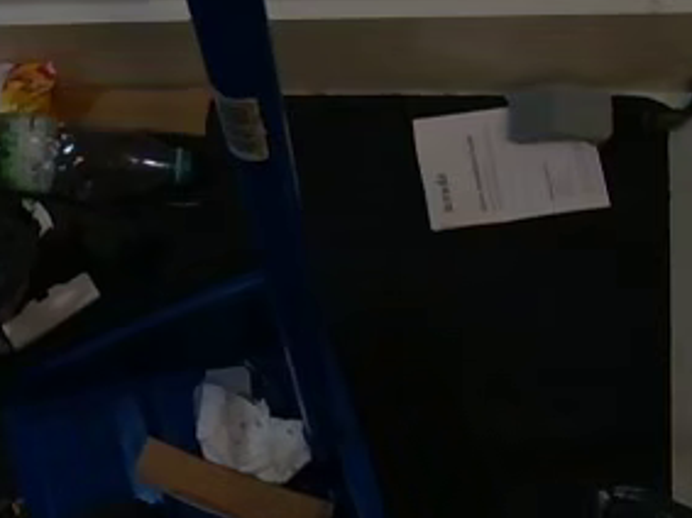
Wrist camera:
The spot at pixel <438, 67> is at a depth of 0.77 metres.
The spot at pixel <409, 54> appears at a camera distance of 0.76 metres.
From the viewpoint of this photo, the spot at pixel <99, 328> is 0.73 metres away.
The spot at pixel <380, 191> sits 0.76 metres from the camera.
